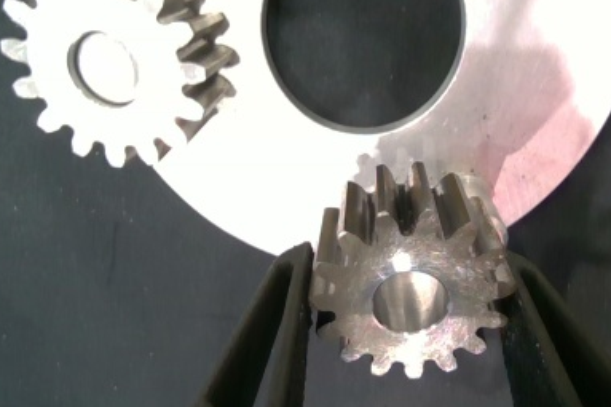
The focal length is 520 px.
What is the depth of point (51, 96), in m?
0.108
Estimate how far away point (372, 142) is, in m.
0.144
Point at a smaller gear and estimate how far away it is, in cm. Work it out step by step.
Position in the image: (407, 296)
Edge pixels: (405, 364), (423, 167)
Size in pixels = √((423 - 405)² + (364 - 167)²) = 198 px
Physical size ≈ 4.4 cm
Depth = focal length · physical size / size in pixels = 520 · 4.4 / 198 = 11.6 cm
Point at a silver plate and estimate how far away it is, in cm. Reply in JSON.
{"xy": [549, 88], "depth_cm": 13.6}
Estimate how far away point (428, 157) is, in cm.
14.6
